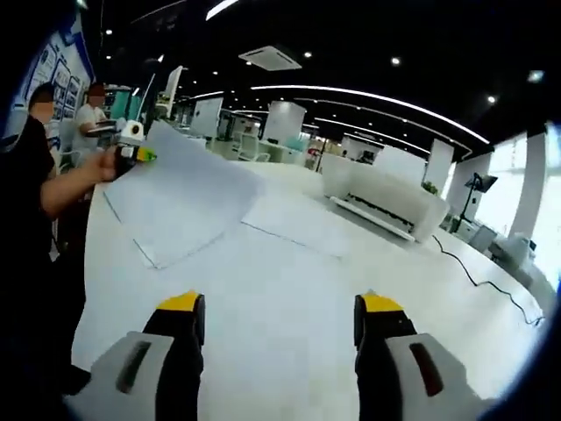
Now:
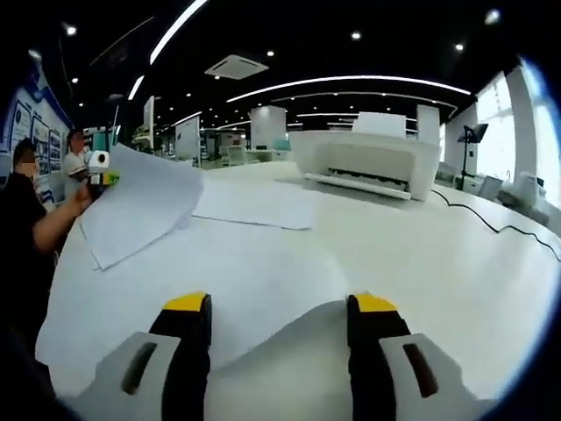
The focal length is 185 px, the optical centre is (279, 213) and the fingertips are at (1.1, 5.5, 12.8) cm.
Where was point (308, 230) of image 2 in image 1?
[340, 258]
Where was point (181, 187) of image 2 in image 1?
[232, 189]
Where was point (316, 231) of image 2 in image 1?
[345, 260]
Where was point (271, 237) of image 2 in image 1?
[309, 259]
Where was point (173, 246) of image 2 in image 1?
[223, 251]
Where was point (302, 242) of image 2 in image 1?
[334, 270]
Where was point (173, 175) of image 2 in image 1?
[223, 174]
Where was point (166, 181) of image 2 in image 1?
[214, 178]
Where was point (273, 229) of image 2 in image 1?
[311, 251]
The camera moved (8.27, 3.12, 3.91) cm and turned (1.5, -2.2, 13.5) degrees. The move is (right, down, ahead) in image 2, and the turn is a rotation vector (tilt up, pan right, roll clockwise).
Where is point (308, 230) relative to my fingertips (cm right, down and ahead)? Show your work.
In image 1: (340, 258)
Lens distortion: too large to triangulate
Estimated depth ≈ 23.6 cm
Right of the camera = (x − centre x) × depth / focal length = (308 − 279) × 23.6 / 185 = 3.7 cm
Down from the camera = (y − centre y) × depth / focal length = (230 − 213) × 23.6 / 185 = 2.2 cm
Offset = (right, down, depth) − fingertips = (3.7, 2.2, 23.6) − (1.1, 5.5, 12.8) = (2.6, -3.3, 10.8) cm
Between the fingers? no
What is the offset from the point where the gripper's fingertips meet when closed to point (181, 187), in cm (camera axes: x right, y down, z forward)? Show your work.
In image 1: (232, 189)
Lens distortion: too large to triangulate
Estimated depth ≈ 26.2 cm
Right of the camera ≈ -15.7 cm
Down from the camera ≈ -4.1 cm
Offset = (right, down, depth) − fingertips = (-15.7, -4.1, 26.2) − (1.1, 5.5, 12.8) = (-16.8, -9.6, 13.4) cm
Between the fingers? no
